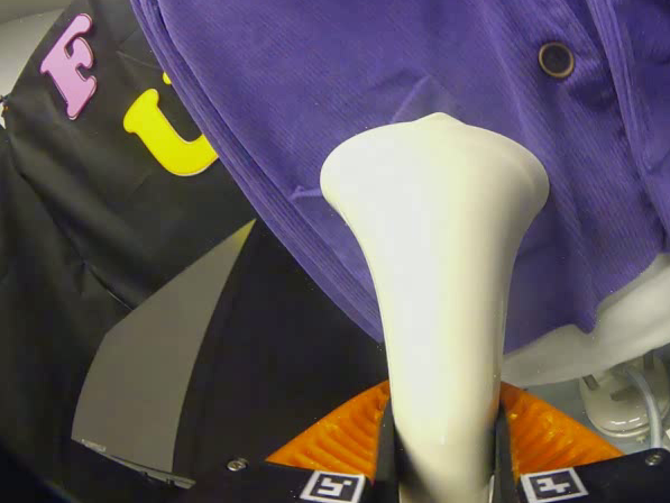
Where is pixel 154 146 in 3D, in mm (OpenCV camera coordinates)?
(-482, -283, 830)

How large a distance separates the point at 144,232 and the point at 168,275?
16.5cm

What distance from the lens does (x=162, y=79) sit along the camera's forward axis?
721mm

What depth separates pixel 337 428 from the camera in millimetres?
109

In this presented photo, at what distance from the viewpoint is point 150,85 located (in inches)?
28.93

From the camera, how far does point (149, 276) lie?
41.81 inches

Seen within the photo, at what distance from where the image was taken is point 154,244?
1.00 metres

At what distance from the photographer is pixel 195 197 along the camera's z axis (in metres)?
0.89

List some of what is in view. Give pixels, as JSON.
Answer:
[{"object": "purple shirt", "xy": [385, 30]}, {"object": "white dress form", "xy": [653, 302]}, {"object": "garment steamer", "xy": [434, 256]}, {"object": "chest pocket", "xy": [666, 43]}]

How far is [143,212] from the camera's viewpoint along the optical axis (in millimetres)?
946

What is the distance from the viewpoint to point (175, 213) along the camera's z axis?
933 mm

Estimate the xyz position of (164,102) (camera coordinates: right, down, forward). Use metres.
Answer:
(-0.441, -0.383, 0.757)
